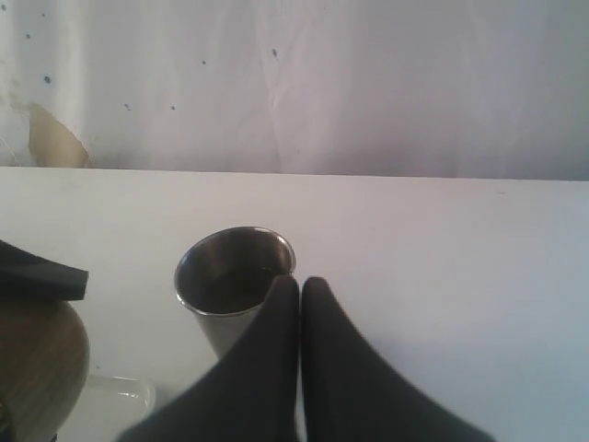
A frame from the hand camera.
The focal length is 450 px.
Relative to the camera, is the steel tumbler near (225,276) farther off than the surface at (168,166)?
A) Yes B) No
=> B)
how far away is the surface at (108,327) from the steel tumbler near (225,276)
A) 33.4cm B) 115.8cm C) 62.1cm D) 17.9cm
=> D)
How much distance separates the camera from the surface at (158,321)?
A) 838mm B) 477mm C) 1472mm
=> B)
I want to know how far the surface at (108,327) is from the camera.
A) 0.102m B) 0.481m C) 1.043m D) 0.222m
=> B)
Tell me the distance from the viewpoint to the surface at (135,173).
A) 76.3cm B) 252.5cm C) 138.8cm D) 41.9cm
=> A)
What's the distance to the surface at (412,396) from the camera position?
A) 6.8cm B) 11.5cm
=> A)
